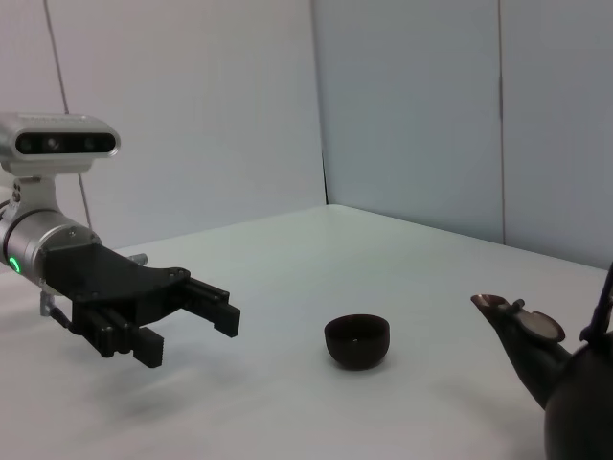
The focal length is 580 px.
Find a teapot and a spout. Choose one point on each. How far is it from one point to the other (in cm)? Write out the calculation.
Teapot: at (571, 385), depth: about 26.6 cm
Spout: at (529, 335), depth: about 29.7 cm
Offset across the image: about 1.9 cm
Depth offset = 29.7 - 26.6 = 3.1 cm
Total distance = sqrt(offset across the image^2 + depth offset^2) = sqrt(1.9^2 + 3.1^2) = 3.6 cm
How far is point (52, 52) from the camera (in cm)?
76.5
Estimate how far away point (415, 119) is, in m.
0.810
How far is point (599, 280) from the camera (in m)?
0.580
